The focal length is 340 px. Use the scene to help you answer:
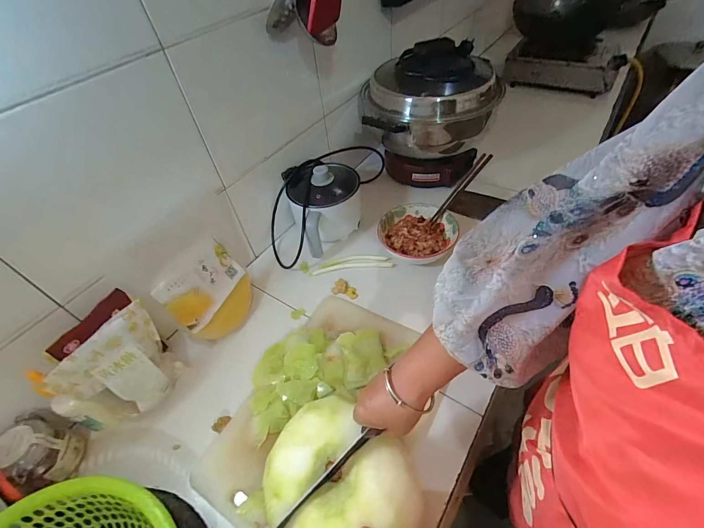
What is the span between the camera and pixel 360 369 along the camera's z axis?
1.935 ft

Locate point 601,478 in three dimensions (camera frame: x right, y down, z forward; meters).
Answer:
(0.167, 0.144, 0.229)

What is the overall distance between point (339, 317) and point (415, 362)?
31.5 cm

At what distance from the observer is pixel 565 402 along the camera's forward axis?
1.041 ft

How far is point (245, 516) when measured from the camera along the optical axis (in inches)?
18.92

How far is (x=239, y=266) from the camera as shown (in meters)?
0.697

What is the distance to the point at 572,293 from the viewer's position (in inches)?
11.26

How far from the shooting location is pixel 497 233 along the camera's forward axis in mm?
363

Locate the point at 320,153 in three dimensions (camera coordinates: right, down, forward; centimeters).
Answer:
(-8.2, -28.6, 88.5)

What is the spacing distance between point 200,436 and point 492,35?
1822mm

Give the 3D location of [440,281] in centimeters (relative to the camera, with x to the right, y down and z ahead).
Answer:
(9.5, 1.9, 36.5)

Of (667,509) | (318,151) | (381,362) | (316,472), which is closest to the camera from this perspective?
(667,509)

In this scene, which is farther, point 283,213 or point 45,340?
point 283,213

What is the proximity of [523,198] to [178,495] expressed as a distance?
0.627 m

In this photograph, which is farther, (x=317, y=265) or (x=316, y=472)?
(x=317, y=265)

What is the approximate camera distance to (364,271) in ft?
2.512

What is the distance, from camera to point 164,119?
21.40 inches

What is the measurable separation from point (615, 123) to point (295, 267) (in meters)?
1.196

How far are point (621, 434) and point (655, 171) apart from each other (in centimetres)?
16.8

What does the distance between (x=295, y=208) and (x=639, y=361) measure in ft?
2.330

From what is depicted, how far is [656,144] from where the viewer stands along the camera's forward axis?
0.204 metres

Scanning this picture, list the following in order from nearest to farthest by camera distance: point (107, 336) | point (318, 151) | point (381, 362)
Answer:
point (107, 336) < point (381, 362) < point (318, 151)

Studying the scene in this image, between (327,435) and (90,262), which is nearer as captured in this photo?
(327,435)
